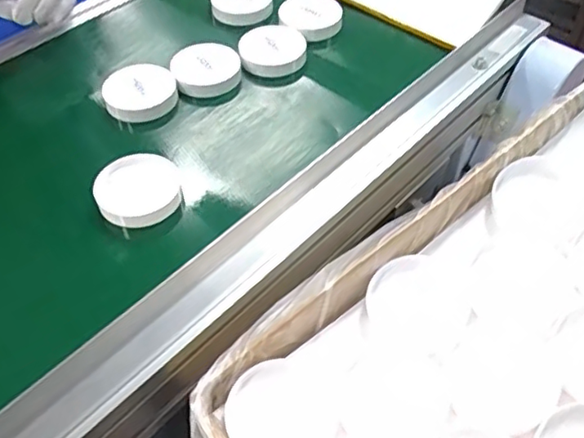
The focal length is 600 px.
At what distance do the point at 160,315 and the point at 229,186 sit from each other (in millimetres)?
154

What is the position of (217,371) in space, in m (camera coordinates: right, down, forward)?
(-0.054, 0.110, 0.437)

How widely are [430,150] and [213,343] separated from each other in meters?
0.322

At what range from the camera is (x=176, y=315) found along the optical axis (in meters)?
0.481

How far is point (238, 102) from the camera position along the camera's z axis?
2.199 feet

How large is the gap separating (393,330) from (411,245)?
7.2 cm

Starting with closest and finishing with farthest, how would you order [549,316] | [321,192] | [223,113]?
[549,316]
[321,192]
[223,113]

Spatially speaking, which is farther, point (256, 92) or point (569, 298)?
point (256, 92)

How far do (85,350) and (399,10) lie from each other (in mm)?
583

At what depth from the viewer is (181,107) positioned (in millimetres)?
662

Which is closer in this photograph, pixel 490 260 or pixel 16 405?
pixel 16 405

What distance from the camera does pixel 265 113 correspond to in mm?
657

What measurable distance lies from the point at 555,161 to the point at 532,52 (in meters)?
0.252

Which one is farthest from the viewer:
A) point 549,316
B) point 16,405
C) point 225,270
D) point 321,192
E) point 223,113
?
point 223,113

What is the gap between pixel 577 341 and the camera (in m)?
0.447

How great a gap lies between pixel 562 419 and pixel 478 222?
6.65 inches

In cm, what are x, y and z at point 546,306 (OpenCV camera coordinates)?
(19.5, 6.7, 46.2)

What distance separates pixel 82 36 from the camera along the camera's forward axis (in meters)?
0.774

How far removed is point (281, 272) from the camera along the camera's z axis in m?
0.523

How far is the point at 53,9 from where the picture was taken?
701mm

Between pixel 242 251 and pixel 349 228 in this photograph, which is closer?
pixel 242 251

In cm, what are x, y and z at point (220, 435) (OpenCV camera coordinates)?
(-4.8, 14.7, 40.9)

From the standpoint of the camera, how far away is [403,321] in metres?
0.473
